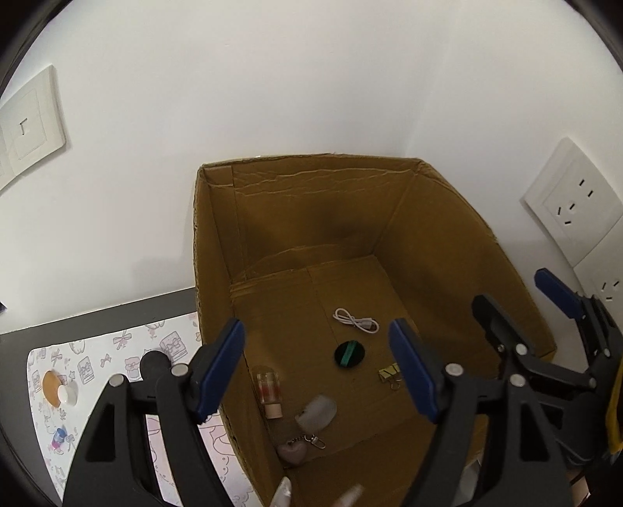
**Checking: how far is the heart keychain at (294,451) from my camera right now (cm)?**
21 centimeters

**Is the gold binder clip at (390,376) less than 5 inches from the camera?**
no

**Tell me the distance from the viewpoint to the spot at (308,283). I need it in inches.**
15 inches

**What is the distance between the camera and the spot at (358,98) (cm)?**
21 centimeters

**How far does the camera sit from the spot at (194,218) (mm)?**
158 millimeters

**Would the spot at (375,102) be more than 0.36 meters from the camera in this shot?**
no

